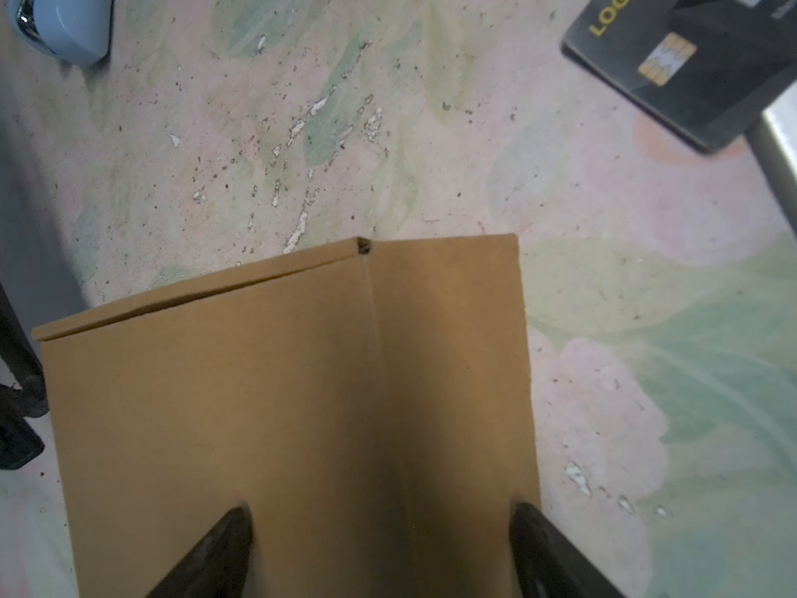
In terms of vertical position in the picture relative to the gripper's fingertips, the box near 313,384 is further up.
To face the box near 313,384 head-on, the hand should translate 0.015 m left and 0.040 m up.
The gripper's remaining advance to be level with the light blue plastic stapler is 0.148 m.
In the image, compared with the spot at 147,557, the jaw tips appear higher.
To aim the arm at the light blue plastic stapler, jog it 0.150 m left and 0.136 m up.
